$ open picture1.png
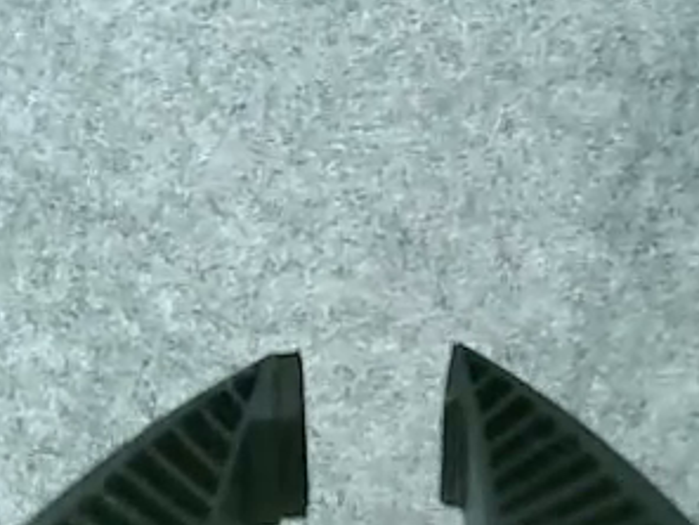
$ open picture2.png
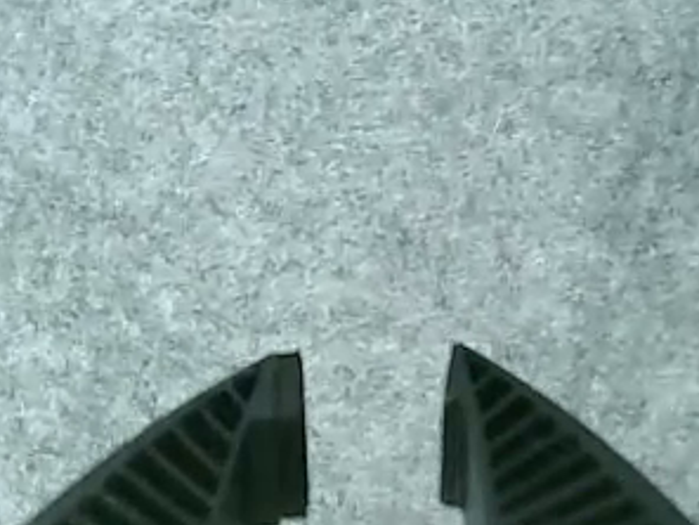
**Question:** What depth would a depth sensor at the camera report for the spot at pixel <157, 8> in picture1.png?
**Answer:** approximately 25.7 centimetres

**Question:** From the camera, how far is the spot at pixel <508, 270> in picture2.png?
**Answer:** approximately 23.3 centimetres

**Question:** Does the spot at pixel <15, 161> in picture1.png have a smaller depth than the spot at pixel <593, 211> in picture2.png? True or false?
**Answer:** false

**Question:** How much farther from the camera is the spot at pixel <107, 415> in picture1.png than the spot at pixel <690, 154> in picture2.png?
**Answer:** 5.6 centimetres

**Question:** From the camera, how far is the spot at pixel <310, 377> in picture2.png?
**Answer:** approximately 25.3 centimetres

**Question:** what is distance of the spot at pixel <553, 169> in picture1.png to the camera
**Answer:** approximately 22.7 centimetres

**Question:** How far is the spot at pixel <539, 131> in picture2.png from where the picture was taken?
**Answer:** approximately 22.8 centimetres

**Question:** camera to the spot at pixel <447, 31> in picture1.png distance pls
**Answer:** approximately 23.2 centimetres

